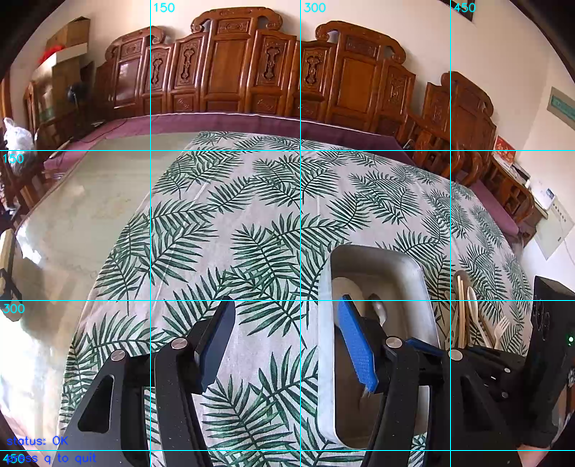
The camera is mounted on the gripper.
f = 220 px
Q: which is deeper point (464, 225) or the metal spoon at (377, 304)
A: point (464, 225)
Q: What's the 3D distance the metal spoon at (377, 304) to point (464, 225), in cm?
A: 39.6
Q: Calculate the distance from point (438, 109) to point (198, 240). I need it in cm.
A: 148.2
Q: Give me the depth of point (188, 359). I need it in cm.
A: 7.4
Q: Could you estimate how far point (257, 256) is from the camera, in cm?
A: 28.1
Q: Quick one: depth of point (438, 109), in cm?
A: 92.7
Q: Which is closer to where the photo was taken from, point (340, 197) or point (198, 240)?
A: point (198, 240)
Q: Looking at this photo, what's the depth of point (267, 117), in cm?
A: 97.6
